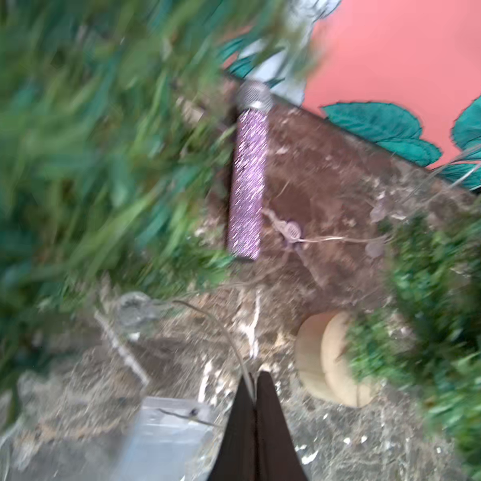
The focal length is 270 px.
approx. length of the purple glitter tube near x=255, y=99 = 22.9 centimetres
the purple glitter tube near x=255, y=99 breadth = 3.9 centimetres
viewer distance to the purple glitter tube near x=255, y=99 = 35.9 centimetres
